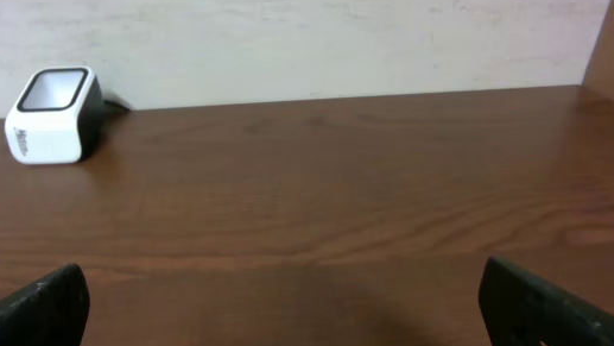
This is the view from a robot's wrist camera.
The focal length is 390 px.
Question: Let me know the depth of the spot at [94, 11].
(A) 49.3 cm (B) 23.8 cm (C) 34.3 cm
Answer: (A)

Question: closer to camera: the spot at [485, 148] or the spot at [244, 284]?
(A) the spot at [244, 284] (B) the spot at [485, 148]
Answer: (A)

Question: Find the distance between the spot at [130, 93] and the spot at [244, 284].
(A) 10.1 cm (B) 79.0 cm (C) 39.7 cm (D) 20.0 cm
Answer: (C)

Question: How far does the spot at [189, 293] sit from the spot at [485, 148]?
(A) 24.8 cm (B) 38.8 cm
Answer: (B)

Question: i need the depth for the spot at [341, 165]
(A) 45.4 cm (B) 68.9 cm
Answer: (A)

Question: How distant is the spot at [341, 165] from the spot at [94, 11]?
(A) 39.3 cm (B) 25.0 cm (C) 15.9 cm (D) 10.1 cm
Answer: (A)

Question: distance camera the spot at [323, 338]
(A) 106.7 cm (B) 27.0 cm (C) 53.6 cm (D) 13.6 cm
Answer: (B)

Question: the depth at the spot at [130, 93]?
(A) 95.1 cm (B) 56.2 cm
Answer: (B)

